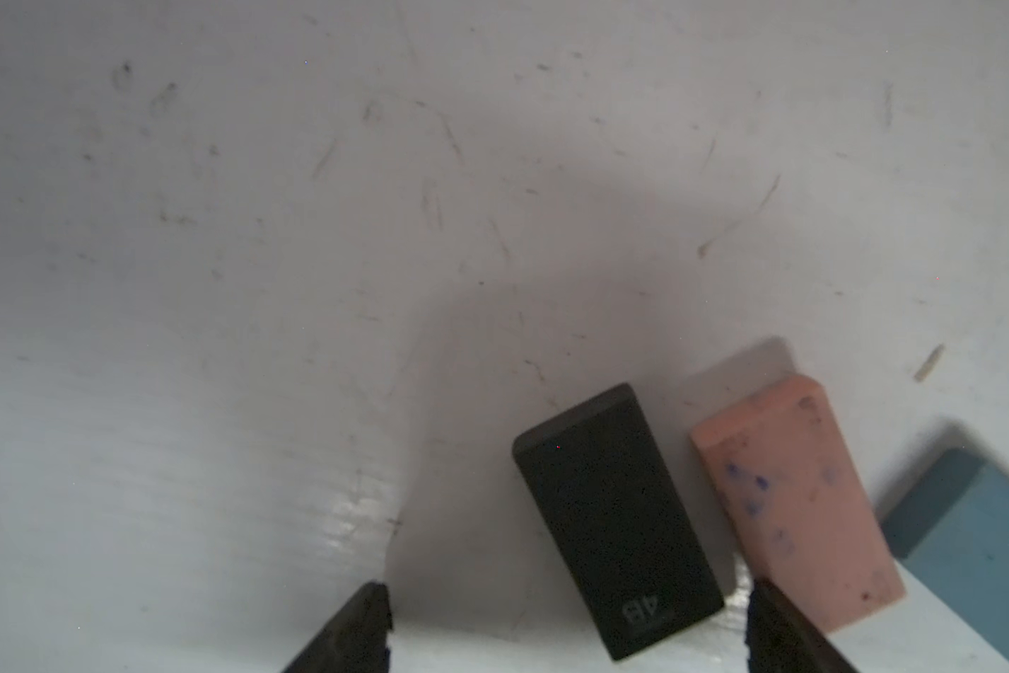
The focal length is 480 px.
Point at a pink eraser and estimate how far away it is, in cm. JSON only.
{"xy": [771, 446], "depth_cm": 8.7}
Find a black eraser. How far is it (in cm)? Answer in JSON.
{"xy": [591, 463], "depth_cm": 8.5}
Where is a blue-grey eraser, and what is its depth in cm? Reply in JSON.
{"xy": [969, 531], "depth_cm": 8.9}
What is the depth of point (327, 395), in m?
0.091
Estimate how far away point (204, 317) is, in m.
0.088
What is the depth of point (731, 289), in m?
0.090
